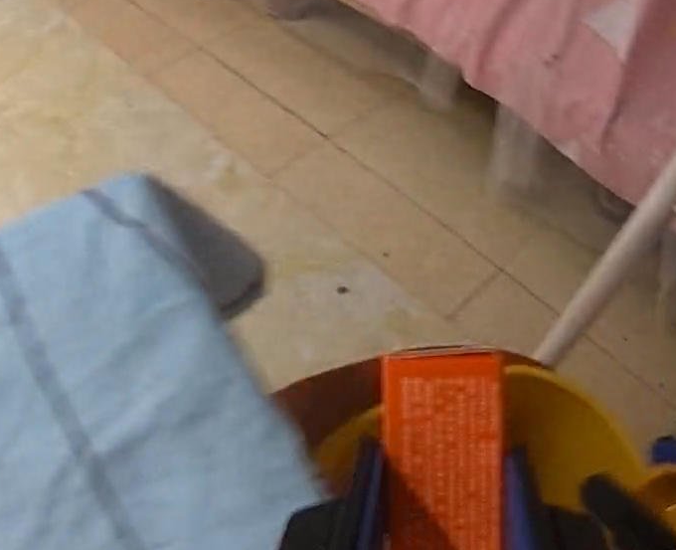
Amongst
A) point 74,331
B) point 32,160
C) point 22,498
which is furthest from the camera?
point 32,160

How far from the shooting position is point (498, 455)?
11.1 centimetres

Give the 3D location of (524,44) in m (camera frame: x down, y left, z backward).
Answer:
(-0.472, -0.359, -1.136)

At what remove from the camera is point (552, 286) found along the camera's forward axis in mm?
1260

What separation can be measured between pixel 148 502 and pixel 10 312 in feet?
0.35

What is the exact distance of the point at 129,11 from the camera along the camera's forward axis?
5.536 feet

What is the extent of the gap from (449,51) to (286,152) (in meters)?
0.43

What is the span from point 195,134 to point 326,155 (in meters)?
0.32

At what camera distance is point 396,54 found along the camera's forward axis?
1.54 m

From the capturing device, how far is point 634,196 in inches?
44.66

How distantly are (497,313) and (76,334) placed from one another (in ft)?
3.47

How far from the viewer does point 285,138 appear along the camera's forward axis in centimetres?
142.2

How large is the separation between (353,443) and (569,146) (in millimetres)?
1008

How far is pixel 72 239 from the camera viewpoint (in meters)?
0.27

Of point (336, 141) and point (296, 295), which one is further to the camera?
point (336, 141)

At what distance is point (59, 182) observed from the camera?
1.29 m

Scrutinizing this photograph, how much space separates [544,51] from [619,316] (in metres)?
0.59

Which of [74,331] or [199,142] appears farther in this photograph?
[199,142]

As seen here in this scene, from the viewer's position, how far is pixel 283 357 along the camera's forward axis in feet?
3.63

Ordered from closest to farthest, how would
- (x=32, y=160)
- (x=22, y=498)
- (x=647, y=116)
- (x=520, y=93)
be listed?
1. (x=22, y=498)
2. (x=647, y=116)
3. (x=520, y=93)
4. (x=32, y=160)

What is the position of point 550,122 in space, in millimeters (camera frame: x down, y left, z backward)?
(-317, -422, -1171)

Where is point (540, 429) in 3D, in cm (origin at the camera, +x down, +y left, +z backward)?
(11.2, -14.6, -42.0)

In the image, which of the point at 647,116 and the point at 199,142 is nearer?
the point at 647,116
